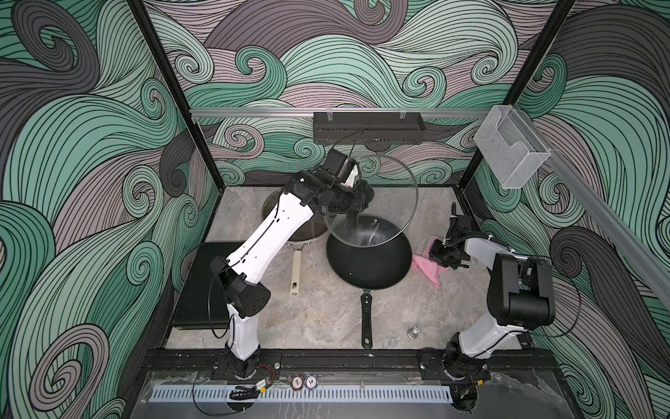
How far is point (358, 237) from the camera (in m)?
0.920
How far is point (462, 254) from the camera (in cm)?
76.5
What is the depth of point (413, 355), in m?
0.779
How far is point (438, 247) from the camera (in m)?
0.878
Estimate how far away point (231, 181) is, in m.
1.257
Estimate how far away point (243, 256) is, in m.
0.465
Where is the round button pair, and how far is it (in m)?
(297, 380), 0.722 m
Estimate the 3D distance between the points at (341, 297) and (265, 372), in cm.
31.7
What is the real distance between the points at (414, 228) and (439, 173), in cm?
34.4
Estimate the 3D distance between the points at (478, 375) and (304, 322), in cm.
53.0
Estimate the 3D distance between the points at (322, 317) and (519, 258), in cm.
58.7
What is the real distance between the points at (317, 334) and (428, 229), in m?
0.614
